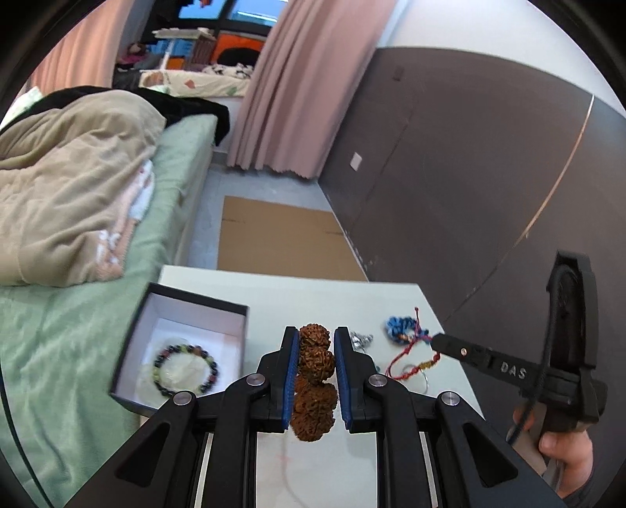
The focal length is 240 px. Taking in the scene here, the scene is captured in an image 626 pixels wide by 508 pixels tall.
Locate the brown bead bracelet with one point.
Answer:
(314, 387)

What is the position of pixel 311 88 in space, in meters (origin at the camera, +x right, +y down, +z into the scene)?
(-0.019, -1.161, 1.199)

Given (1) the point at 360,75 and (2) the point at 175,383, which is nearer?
(2) the point at 175,383

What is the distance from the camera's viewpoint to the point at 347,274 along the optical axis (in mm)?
1144

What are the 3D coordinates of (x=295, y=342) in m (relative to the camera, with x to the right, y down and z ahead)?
(-0.009, 0.032, 0.107)

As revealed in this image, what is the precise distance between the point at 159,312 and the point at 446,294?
2.682ft

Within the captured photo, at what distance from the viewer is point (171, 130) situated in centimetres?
66.2

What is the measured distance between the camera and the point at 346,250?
128.1cm

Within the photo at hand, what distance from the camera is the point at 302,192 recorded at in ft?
5.287

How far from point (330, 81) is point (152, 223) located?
4.785 feet

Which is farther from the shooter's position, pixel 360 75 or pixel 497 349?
pixel 360 75

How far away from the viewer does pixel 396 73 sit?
95.1 cm

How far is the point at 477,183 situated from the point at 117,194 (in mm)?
961

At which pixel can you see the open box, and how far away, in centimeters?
(184, 344), 22.1 centimeters

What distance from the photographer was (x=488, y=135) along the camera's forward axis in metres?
0.560

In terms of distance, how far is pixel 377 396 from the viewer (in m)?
0.070

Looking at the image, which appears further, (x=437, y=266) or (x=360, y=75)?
(x=360, y=75)

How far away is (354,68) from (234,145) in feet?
3.077

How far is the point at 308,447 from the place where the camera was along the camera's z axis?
19.3 cm
